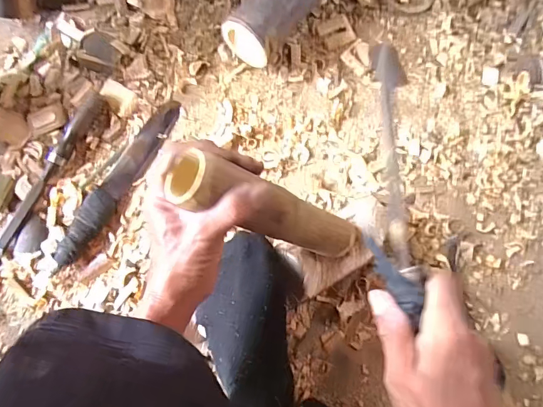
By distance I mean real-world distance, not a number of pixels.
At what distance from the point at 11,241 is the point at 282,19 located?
44.6 centimetres

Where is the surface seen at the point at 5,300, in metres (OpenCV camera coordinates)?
(-0.338, 0.124, 0.498)

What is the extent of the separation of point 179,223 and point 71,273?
0.25m

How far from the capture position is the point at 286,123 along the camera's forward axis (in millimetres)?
552

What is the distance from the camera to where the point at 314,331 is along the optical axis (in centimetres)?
50.3

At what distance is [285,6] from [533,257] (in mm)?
448

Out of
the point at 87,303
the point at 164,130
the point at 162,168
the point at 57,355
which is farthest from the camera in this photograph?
the point at 164,130

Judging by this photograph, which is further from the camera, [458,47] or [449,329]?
[458,47]

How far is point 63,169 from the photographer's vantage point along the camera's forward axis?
0.52 meters

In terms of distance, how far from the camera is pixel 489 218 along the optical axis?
538mm

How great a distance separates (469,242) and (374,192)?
136 millimetres

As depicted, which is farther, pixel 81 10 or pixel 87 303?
pixel 81 10

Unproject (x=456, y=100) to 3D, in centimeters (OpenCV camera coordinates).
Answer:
(25.5, -14.2, 56.4)

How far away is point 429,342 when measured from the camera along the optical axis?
29.3cm

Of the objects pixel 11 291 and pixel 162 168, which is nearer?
pixel 162 168

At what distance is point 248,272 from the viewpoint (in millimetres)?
439

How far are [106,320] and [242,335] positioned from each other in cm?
18.3

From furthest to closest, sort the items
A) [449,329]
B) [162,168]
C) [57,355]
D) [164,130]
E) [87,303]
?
[164,130], [87,303], [162,168], [449,329], [57,355]

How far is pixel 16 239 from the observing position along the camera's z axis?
50.3 cm

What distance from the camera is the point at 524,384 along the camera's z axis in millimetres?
499

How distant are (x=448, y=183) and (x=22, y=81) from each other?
594 millimetres

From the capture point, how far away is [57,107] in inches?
21.02

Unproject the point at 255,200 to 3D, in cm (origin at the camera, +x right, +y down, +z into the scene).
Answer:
(-1.4, -0.2, 33.7)
